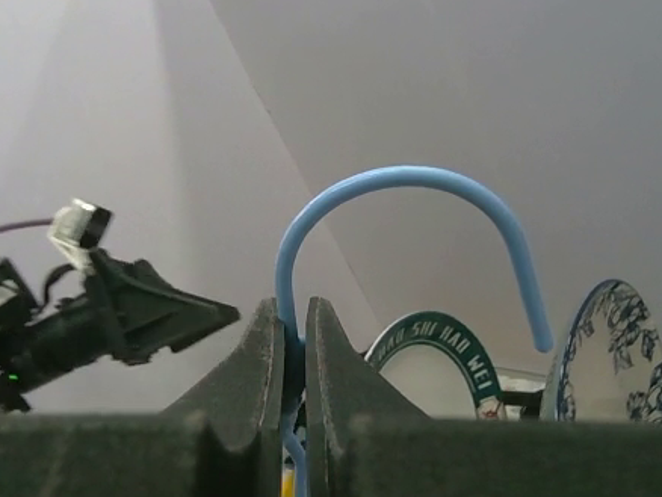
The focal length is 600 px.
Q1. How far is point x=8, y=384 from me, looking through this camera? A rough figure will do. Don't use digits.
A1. Forty-eight centimetres.

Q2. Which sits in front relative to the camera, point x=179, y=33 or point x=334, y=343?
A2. Point x=334, y=343.

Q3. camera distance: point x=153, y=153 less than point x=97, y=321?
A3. No.

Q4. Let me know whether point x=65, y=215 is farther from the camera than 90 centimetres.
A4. No.

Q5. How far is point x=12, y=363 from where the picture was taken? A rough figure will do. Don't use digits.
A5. Fifty centimetres.

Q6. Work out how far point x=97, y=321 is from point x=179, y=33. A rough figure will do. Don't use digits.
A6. Sixty-one centimetres.

